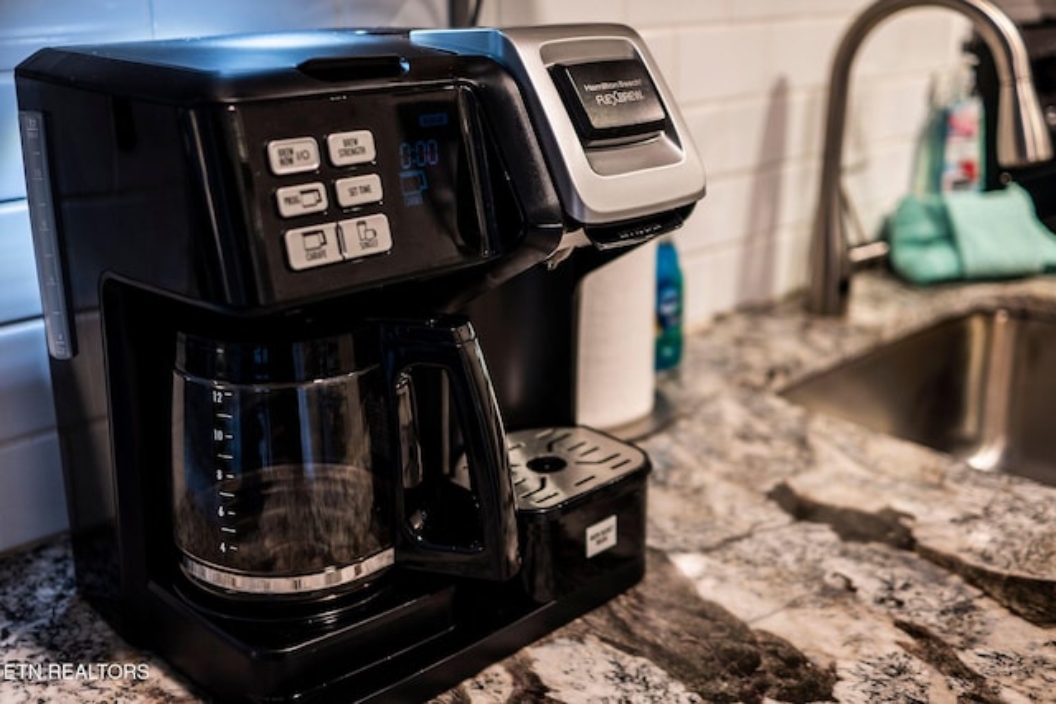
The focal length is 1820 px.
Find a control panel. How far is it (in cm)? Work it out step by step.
Position in the image: (365, 185)
Opposite edges: (253, 178), (477, 192)
Apparent span = √((477 − 253)² + (192 − 178)²) = 224 px
Actual span ≈ 12.3 cm
Depth = focal length × actual span ÷ apparent span = 1820 × 12.3 ÷ 224 = 99.9 cm
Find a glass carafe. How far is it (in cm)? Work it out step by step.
Position in the image: (330, 460)
Opposite edges: (172, 467), (505, 457)
Apparent span = √((505 − 172)² + (467 − 457)²) = 333 px
Actual span ≈ 19.9 cm
Depth = focal length × actual span ÷ apparent span = 1820 × 19.9 ÷ 333 = 108.8 cm
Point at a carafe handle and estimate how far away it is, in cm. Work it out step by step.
Position in the image: (477, 439)
Opposite edges: (434, 317), (484, 577)
Apparent span = √((484 − 434)² + (577 − 317)²) = 265 px
Actual span ≈ 15.5 cm
Depth = focal length × actual span ÷ apparent span = 1820 × 15.5 ÷ 265 = 106.5 cm
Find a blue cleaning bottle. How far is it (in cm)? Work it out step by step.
Position in the image: (669, 307)
Opposite edges: (669, 238), (669, 370)
Apparent span = 370 − 238 = 132 px
Actual span ≈ 12.2 cm
Depth = focal length × actual span ÷ apparent span = 1820 × 12.2 ÷ 132 = 168.2 cm
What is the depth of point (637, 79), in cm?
112.9
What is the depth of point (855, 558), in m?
1.308
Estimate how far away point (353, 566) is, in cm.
110.6
